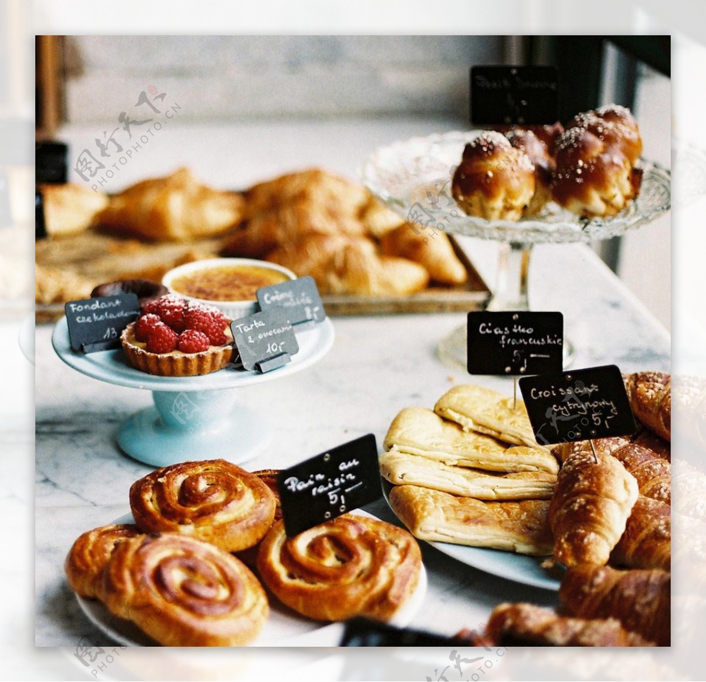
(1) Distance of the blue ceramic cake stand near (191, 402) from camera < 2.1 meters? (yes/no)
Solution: Yes.
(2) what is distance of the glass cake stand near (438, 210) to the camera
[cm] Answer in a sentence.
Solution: Seen from the camera, the glass cake stand near (438, 210) lies at a depth of 127.6 centimeters.
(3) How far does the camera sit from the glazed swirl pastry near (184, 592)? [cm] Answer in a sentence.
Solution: The camera is separated from the glazed swirl pastry near (184, 592) by 92.0 centimeters.
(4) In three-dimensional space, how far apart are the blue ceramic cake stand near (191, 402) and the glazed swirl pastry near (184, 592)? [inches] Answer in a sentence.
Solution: The segment joining the blue ceramic cake stand near (191, 402) and the glazed swirl pastry near (184, 592) has a length of 10.0 inches.
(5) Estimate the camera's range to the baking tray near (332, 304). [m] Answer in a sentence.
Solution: In this image, the depth of the baking tray near (332, 304) is roughly 1.443 meters.
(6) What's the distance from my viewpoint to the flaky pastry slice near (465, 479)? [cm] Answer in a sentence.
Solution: In camera coordinates, the flaky pastry slice near (465, 479) has a depth of 106.0 centimeters.
